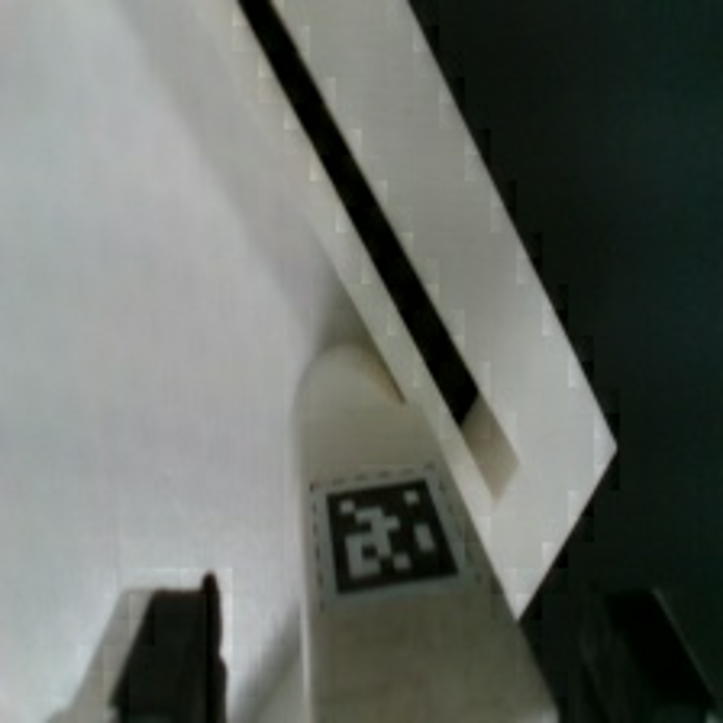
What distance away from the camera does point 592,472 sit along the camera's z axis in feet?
0.45

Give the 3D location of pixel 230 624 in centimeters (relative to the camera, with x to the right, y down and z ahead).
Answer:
(-4.1, 4.6, 15.5)

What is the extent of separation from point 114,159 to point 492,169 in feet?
0.33

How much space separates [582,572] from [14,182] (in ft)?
0.59

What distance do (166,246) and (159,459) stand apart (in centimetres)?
3.4

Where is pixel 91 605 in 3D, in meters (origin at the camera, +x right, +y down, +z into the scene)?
(-0.079, 0.040, 0.147)

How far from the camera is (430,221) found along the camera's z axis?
0.387 ft

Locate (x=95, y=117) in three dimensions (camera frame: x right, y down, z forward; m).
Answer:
(-0.067, -0.033, 0.126)

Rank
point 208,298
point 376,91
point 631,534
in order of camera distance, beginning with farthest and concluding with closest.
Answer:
point 631,534 → point 208,298 → point 376,91

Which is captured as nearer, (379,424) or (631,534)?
(379,424)

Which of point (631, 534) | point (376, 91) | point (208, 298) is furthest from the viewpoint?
point (631, 534)

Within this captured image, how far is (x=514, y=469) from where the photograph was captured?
5.25 inches

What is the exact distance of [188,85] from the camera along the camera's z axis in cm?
12.7

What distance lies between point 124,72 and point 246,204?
0.110ft

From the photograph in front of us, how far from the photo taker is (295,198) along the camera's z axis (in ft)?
0.45

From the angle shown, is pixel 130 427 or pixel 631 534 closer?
pixel 130 427

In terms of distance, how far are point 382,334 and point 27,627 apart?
113mm

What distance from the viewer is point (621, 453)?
169 millimetres

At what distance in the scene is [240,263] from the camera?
13.7 cm

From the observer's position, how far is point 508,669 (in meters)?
0.07

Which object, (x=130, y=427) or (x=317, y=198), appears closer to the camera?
(x=317, y=198)

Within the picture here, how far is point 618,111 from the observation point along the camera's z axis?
0.490 feet

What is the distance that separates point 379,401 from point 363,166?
3.1cm
